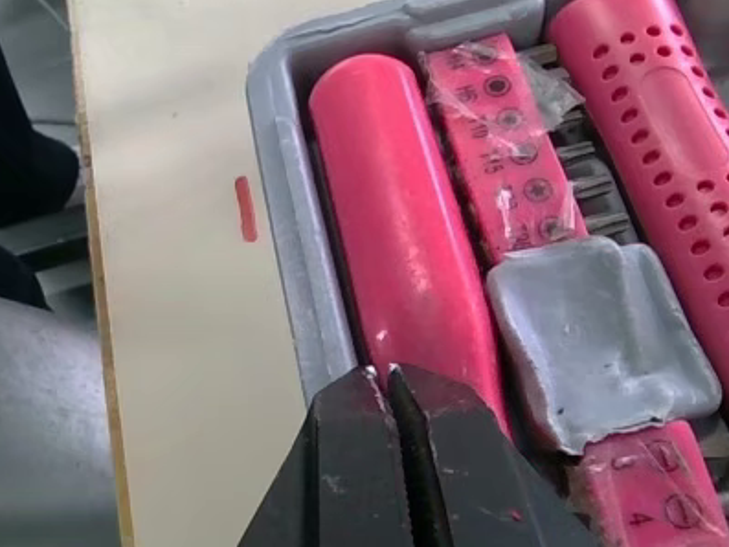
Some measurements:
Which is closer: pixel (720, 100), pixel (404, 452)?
Pixel (404, 452)
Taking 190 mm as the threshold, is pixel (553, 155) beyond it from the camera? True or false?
False
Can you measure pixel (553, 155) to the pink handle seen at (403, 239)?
31 mm
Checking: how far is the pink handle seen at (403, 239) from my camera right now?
117 mm
